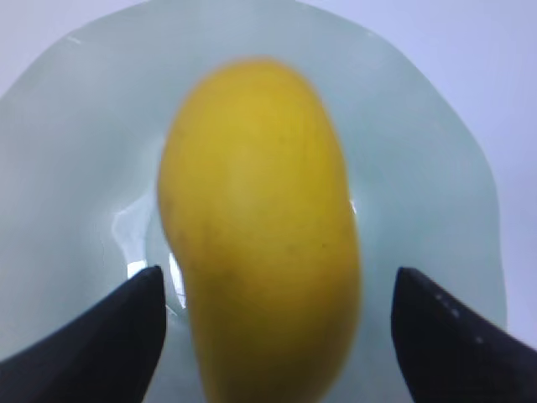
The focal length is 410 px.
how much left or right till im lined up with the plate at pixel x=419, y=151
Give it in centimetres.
right 6.2 cm
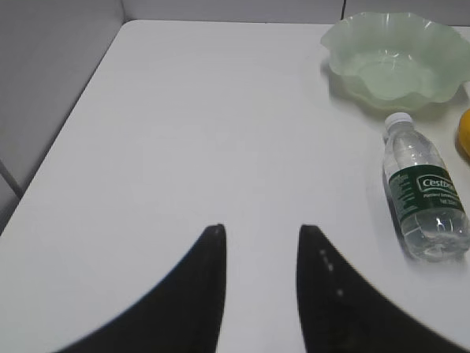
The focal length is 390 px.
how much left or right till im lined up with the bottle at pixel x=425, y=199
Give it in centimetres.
right 15.6 cm
